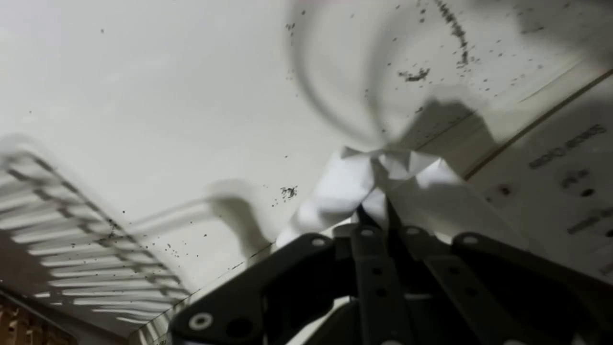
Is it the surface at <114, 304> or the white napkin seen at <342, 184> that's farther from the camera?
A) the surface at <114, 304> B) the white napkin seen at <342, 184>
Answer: A) the surface at <114, 304>
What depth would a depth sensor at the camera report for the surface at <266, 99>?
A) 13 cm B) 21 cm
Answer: B) 21 cm
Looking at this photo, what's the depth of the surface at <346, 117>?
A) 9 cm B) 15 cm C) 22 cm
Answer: C) 22 cm
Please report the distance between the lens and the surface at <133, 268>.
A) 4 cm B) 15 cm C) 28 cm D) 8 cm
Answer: C) 28 cm
